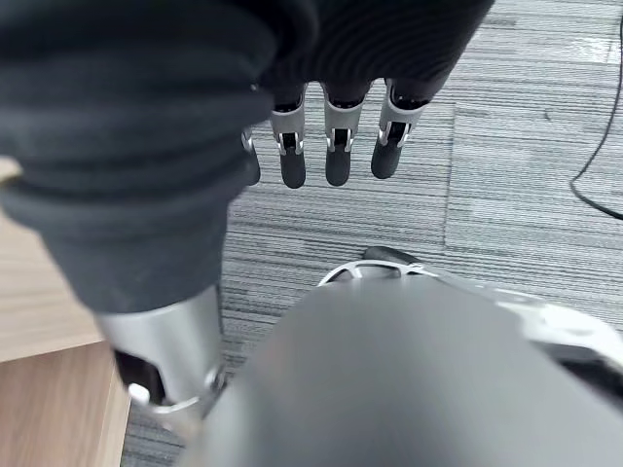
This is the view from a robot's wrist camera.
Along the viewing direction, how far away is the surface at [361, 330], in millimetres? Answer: 92
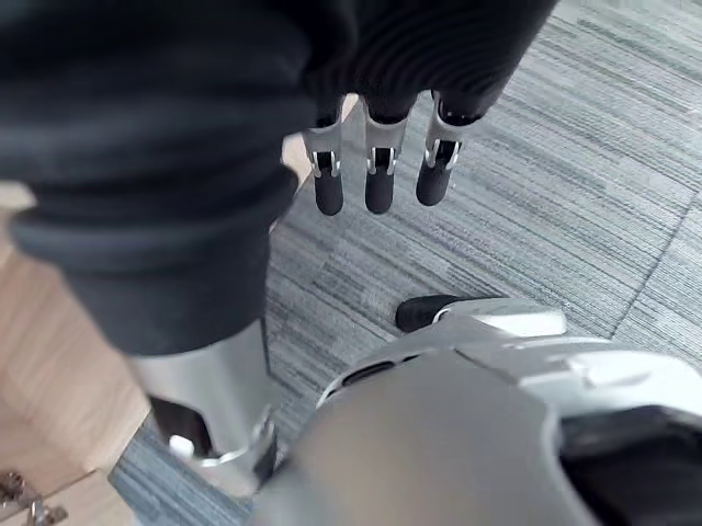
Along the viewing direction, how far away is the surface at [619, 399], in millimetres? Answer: 80
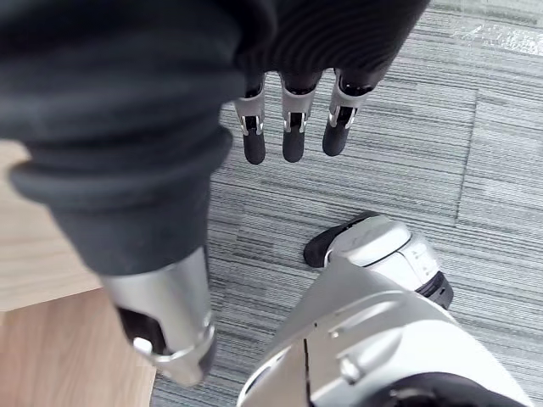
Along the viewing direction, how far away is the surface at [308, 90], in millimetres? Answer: 145
